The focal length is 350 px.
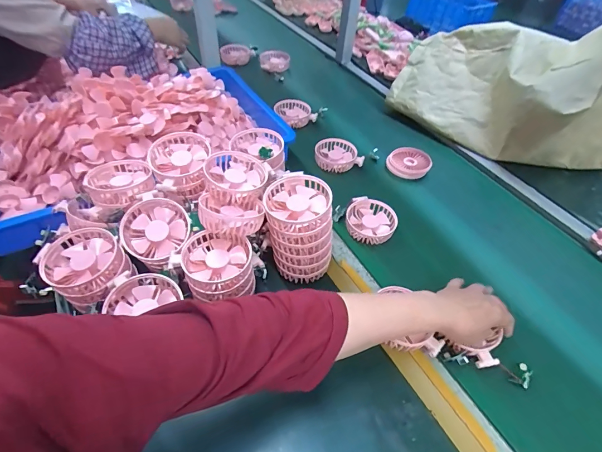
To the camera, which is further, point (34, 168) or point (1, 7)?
point (1, 7)

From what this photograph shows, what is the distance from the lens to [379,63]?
1101mm

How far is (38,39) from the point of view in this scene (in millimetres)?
863

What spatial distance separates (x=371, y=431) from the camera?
0.411 m

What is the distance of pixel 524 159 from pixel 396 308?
605mm

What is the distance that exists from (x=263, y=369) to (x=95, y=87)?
654mm

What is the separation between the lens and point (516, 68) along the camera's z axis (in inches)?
30.53

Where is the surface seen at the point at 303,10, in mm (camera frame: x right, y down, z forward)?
(11, -942, 1527)

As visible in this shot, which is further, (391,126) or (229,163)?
(391,126)

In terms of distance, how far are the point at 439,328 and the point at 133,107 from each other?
2.215 ft

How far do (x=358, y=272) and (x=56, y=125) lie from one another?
0.614 metres

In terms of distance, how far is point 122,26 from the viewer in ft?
3.378

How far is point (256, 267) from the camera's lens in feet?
1.748

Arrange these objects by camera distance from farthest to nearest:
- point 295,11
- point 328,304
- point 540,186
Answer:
point 295,11 > point 540,186 > point 328,304

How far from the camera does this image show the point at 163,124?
0.647 m

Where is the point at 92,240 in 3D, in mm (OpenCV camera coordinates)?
(-292, 21, 491)

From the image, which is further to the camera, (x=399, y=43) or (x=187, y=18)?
(x=187, y=18)

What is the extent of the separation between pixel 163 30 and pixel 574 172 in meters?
1.262

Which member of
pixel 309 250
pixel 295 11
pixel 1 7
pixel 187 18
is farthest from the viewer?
pixel 187 18

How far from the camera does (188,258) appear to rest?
0.472m

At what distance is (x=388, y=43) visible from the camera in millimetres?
1169

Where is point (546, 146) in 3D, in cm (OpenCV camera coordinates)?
(50.8, -16.4, 72.3)

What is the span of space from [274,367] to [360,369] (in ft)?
0.622
